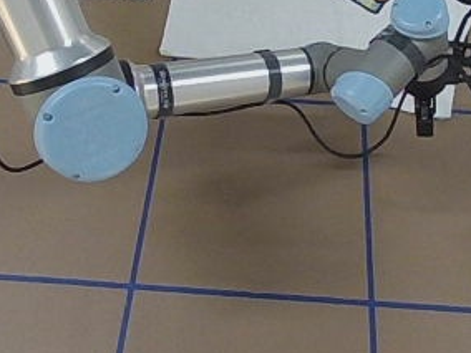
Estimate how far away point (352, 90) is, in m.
0.808
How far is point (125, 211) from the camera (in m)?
1.102
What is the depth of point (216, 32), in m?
1.345
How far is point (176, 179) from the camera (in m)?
1.140
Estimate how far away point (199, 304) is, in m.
1.006
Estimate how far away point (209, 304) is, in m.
1.006
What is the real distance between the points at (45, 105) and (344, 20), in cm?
87.9
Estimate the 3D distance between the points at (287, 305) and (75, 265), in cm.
36.6
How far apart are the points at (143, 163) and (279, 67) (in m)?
0.396
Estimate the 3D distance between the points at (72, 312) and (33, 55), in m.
0.539
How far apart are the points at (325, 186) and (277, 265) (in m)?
0.181
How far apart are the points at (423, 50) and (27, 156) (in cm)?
76.2
